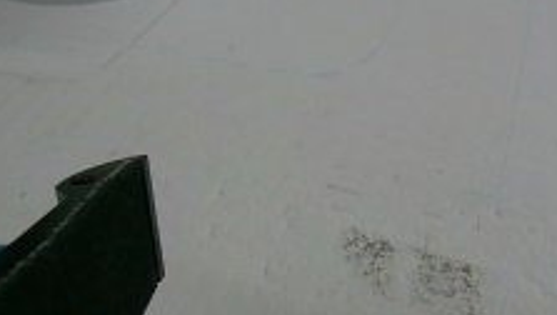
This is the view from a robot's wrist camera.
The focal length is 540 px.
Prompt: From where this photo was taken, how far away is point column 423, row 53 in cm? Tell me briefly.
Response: Its depth is about 26.5 cm.

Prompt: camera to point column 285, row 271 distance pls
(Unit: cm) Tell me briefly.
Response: Roughly 19.2 cm from the viewpoint.

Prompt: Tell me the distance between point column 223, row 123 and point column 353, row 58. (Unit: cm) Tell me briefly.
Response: Best guess: 7.3 cm.

